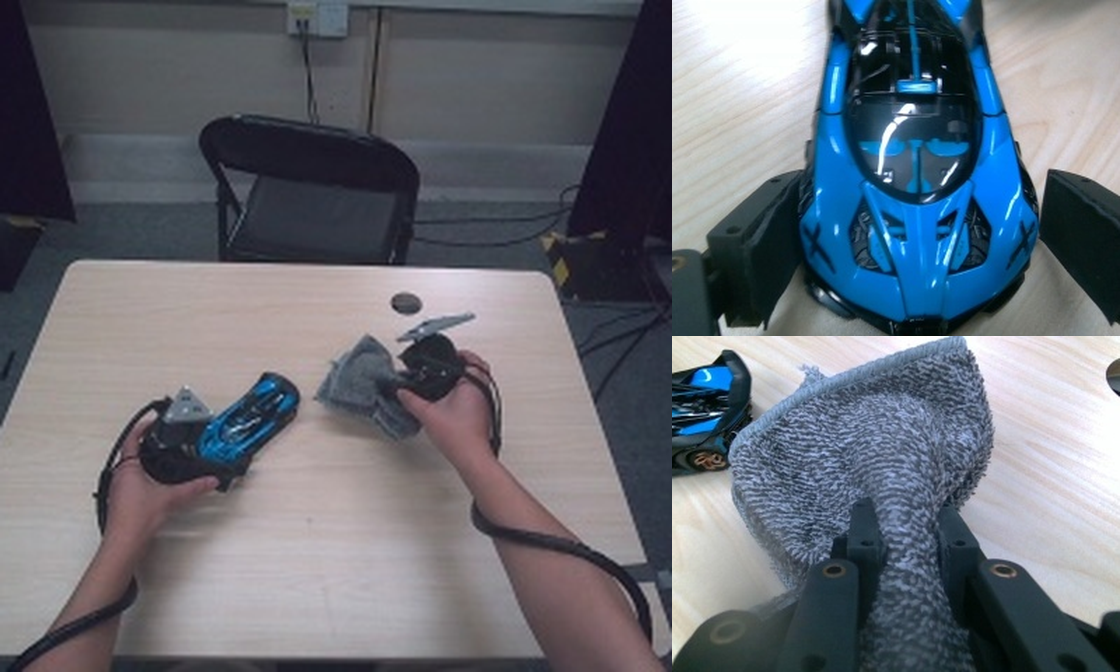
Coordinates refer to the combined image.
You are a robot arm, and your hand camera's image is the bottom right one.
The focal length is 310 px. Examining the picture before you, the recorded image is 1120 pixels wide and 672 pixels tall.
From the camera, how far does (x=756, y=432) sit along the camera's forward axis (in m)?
0.10

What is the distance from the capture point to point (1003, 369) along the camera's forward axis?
0.22 m

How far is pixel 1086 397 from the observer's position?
208 millimetres

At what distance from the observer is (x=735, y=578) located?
0.15 metres

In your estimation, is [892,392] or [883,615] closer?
[883,615]

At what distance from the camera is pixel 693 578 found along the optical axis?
6.04 inches

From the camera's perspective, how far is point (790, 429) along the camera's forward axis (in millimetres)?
107

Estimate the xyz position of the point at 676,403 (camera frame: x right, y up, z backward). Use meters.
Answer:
(-0.129, 0.059, -0.169)

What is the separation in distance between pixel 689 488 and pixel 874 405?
0.14 meters

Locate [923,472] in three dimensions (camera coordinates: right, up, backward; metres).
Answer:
(0.008, 0.009, -0.091)

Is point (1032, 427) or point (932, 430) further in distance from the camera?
point (1032, 427)

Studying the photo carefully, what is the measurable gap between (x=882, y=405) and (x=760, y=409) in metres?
0.14

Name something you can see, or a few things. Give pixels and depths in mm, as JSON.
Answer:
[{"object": "bronze-coloured wheel", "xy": [705, 460], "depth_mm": 173}, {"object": "grey towelling cloth", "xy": [871, 476], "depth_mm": 94}]

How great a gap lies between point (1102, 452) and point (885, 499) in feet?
0.54

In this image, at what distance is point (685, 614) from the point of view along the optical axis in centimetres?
14.6

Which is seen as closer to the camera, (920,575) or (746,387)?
(920,575)

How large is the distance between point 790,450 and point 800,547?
0.124ft

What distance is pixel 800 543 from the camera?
0.299 feet
